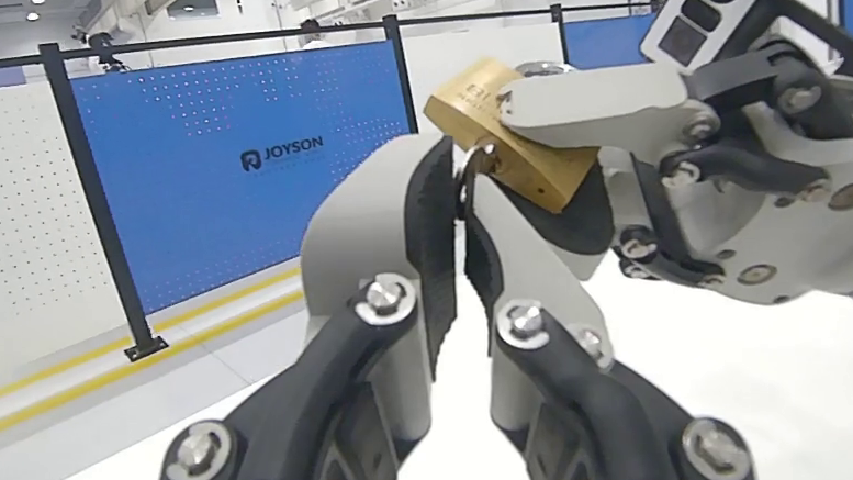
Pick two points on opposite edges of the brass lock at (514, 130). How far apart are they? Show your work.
Actual span ≈ 4.7 cm
Edges: (454, 77), (579, 189)
Apparent span = √((579 - 454)² + (189 - 77)²) = 168 px
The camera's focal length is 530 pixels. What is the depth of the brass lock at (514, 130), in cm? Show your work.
Distance = focal length · actual span / apparent span = 530 · 4.7 / 168 = 14.8 cm
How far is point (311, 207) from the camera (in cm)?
239.8
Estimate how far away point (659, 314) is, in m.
0.54
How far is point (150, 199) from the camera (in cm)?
193.6
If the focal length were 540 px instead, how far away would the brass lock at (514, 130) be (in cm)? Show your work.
Distance = focal length · actual span / apparent span = 540 · 4.7 / 168 = 15.1 cm
